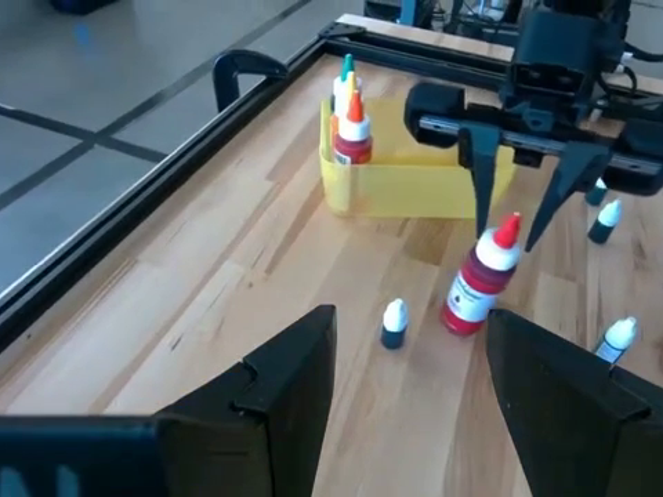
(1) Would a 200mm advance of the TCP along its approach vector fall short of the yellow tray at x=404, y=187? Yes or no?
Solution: Yes.
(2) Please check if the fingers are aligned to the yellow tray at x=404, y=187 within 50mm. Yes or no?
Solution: Yes.
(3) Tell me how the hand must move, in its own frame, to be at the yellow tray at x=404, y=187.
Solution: 12mm right, 30mm down and 324mm forward.
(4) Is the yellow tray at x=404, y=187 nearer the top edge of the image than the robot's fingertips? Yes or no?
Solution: Yes.
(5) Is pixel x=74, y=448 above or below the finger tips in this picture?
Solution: Below.
